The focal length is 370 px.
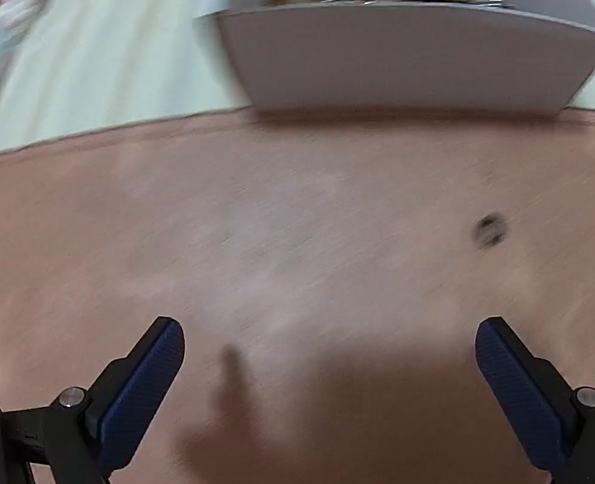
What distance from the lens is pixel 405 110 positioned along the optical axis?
173 millimetres

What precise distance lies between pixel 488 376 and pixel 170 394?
0.132 m

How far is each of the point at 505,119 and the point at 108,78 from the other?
25.0 cm

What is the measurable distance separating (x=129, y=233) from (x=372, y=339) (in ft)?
0.423

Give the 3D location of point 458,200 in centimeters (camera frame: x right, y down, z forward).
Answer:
(7.5, -1.9, 15.8)

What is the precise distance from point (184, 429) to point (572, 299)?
0.630ft

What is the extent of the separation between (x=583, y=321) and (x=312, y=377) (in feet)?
0.438

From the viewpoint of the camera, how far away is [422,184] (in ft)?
0.533

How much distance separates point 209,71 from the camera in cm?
19.5

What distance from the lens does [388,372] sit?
14.4 centimetres

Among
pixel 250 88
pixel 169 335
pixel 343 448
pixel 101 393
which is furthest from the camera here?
pixel 250 88

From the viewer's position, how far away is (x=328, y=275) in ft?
0.516

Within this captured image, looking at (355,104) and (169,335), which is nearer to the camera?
(169,335)

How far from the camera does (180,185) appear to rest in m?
0.178

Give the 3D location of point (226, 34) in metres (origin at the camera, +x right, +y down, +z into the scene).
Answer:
(-0.030, -0.080, 0.125)

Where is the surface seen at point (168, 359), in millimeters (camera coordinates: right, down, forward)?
(-41, 37, 107)

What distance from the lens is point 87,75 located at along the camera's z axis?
0.211m

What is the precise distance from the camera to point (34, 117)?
0.209 metres

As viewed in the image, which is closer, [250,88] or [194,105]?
[250,88]

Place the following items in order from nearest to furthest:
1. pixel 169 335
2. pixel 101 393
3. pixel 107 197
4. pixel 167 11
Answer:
pixel 101 393 < pixel 169 335 < pixel 107 197 < pixel 167 11

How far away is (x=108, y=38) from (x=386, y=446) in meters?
0.312

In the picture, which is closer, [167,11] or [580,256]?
[580,256]

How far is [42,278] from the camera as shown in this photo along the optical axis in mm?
175
